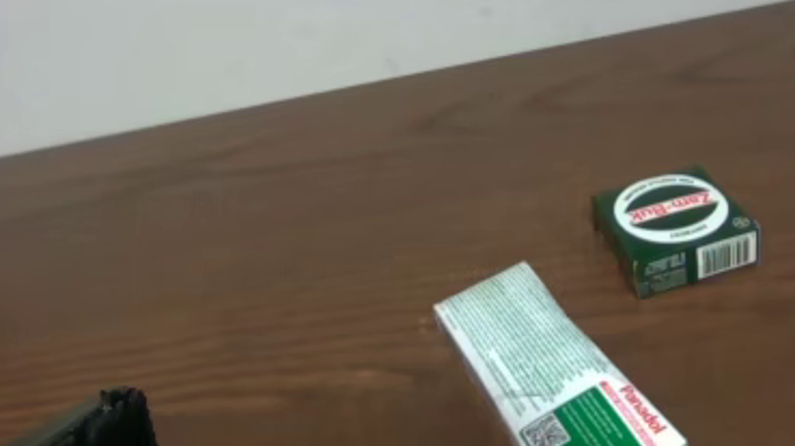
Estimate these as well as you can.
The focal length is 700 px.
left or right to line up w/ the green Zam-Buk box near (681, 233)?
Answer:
Right, I think.
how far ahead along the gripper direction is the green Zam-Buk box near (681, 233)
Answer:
It's 21.7 centimeters.
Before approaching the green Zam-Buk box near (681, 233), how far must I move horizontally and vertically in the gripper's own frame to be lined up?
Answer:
It's 10.3 centimeters right and 10.2 centimeters down.
